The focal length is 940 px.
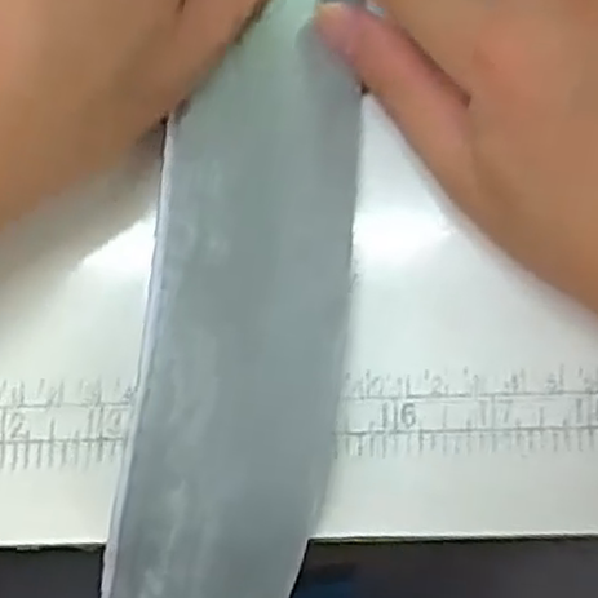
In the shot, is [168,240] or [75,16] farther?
[168,240]

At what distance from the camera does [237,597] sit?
0.262 m

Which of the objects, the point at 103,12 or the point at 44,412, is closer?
the point at 103,12

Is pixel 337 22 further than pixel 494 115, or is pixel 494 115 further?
pixel 337 22

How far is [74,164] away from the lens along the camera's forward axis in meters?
0.219

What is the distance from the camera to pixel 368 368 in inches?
10.00

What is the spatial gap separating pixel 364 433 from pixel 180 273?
0.065 metres

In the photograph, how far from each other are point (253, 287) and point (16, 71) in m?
0.078

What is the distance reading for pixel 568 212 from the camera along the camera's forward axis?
209 millimetres

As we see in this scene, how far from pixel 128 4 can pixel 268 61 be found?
0.183ft

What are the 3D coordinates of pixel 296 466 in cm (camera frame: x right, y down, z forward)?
(0.0, 4.3, 24.3)

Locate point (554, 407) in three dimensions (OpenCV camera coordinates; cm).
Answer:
(6.8, 2.9, 24.8)

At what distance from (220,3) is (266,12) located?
0.023m

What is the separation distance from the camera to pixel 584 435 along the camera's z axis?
9.75 inches

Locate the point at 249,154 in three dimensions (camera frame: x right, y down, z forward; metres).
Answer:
(-0.013, -0.038, 0.245)

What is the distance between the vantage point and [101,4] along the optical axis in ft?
0.657

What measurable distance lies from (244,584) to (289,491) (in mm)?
33

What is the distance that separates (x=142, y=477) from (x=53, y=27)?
108 mm

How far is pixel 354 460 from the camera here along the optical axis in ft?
0.824

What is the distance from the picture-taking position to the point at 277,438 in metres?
0.242

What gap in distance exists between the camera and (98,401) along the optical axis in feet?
0.843
